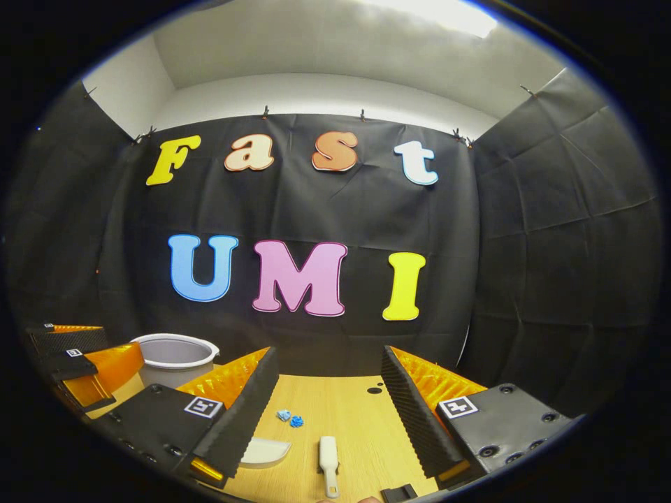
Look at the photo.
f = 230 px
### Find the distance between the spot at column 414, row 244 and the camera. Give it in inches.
The depth is 36.8 in.

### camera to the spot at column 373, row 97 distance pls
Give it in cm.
113.3 cm or so.

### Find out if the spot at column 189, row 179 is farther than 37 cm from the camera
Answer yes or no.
yes

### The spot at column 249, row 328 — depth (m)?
0.815 m or so.

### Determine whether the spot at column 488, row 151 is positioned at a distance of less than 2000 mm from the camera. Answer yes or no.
yes

